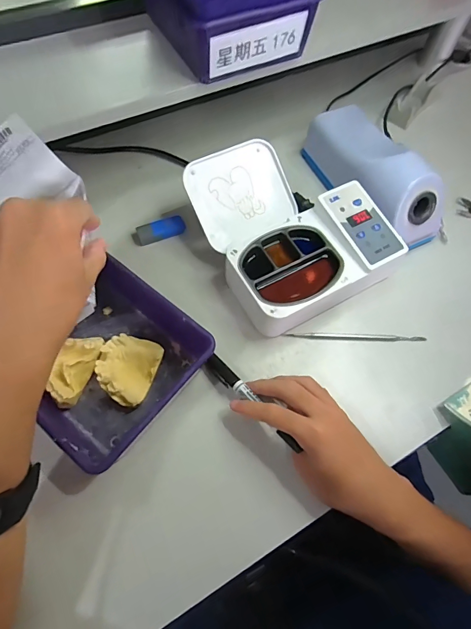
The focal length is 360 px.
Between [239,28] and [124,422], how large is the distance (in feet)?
1.345

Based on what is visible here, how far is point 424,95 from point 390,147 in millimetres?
296

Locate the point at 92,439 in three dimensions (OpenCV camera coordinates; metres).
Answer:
(-0.141, 0.123, 0.361)

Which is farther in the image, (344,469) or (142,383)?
(142,383)

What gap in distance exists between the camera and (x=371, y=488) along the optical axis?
30.5 centimetres

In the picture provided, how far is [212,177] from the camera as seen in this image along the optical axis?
17.13 inches

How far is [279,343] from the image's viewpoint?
417 mm

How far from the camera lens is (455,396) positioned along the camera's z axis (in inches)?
15.58

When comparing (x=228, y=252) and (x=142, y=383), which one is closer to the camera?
(x=142, y=383)

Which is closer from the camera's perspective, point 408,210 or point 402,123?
point 408,210

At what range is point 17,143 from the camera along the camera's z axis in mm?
271

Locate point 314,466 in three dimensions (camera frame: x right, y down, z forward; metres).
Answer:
(0.070, 0.134, 0.322)

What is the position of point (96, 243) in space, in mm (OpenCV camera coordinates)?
(-116, -59, 303)

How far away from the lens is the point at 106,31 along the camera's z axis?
44.2cm

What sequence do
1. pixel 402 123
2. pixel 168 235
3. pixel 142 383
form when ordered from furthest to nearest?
1. pixel 402 123
2. pixel 168 235
3. pixel 142 383

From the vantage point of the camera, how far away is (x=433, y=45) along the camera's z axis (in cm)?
66.7

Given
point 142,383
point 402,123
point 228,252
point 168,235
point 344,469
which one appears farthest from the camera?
point 402,123

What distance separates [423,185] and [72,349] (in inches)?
17.22

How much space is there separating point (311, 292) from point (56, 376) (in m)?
0.283

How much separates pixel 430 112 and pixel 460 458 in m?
1.023

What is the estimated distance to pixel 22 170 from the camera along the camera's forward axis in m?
0.269

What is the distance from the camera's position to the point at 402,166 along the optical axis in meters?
0.434

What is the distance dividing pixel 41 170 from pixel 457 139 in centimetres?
118.9
